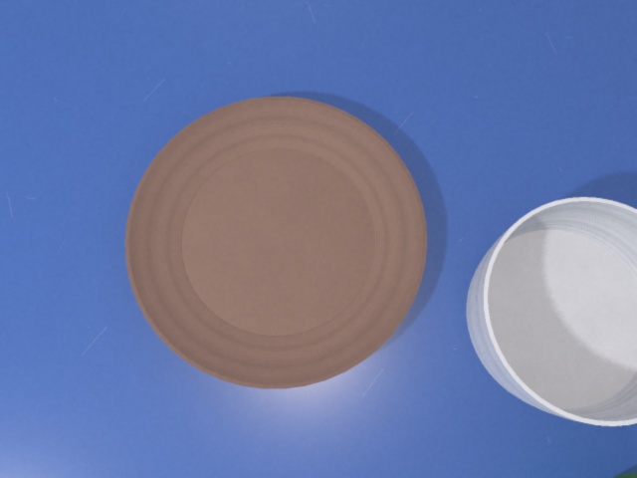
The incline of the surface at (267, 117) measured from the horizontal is 26°.
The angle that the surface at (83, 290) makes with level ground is 0°.
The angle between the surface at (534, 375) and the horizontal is 0°.
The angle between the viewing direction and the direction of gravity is 14°.
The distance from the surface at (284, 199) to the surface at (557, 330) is 188 mm.
